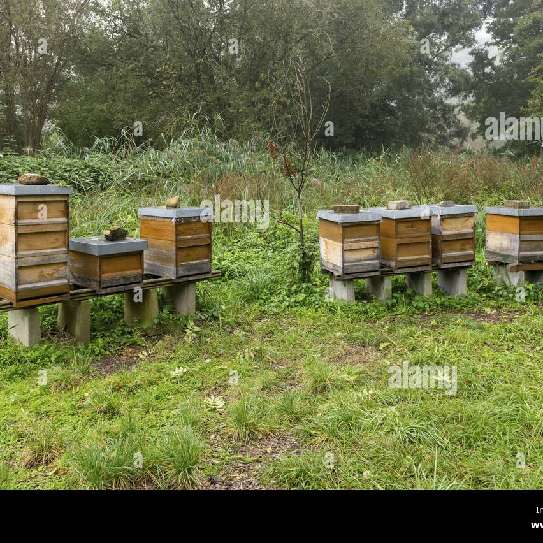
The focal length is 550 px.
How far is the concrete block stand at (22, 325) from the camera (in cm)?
484.0
